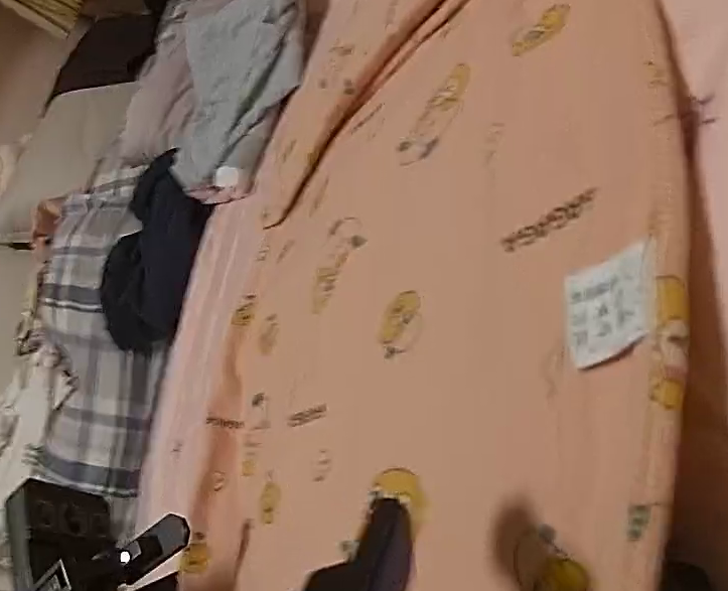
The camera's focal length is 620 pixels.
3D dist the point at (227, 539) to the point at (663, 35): 11.7 in.
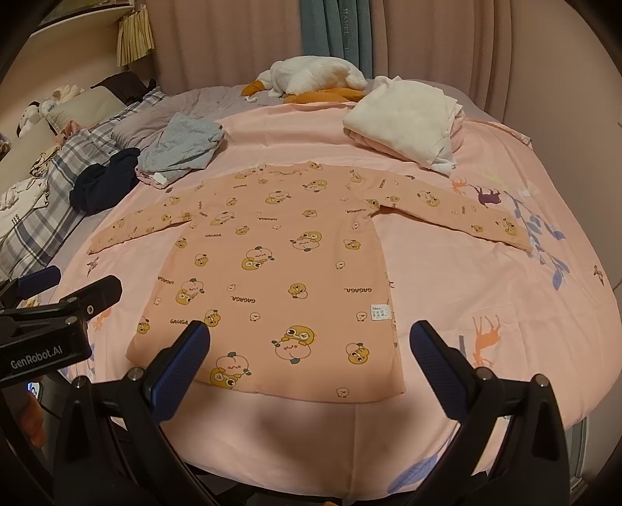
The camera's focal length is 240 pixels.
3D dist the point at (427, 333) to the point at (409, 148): 19.2 in.
